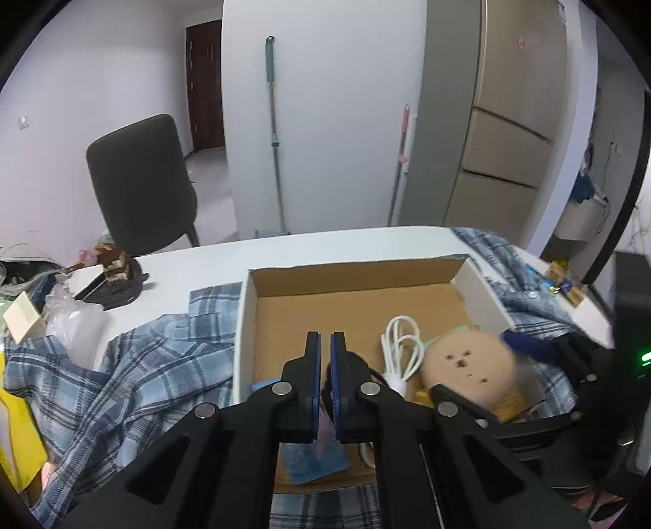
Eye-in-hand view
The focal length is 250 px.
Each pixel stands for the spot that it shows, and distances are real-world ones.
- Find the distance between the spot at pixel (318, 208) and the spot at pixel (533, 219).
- About 1.310 m, straight-line.
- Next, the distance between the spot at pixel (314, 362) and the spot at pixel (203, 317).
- Around 0.176 m.
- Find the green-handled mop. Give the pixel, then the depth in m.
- (275, 134), 1.047 m
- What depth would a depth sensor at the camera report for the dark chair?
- 0.660 m or so.
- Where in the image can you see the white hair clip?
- I can't see the white hair clip here.
